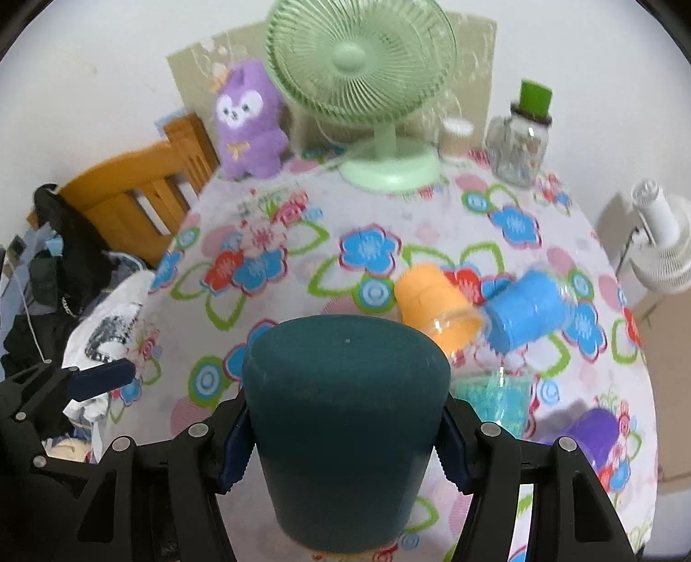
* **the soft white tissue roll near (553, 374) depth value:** Not in this picture
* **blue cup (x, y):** (529, 305)
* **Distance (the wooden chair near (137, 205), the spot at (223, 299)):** 583 millimetres
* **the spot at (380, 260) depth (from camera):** 331 millimetres
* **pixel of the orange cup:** (438, 305)
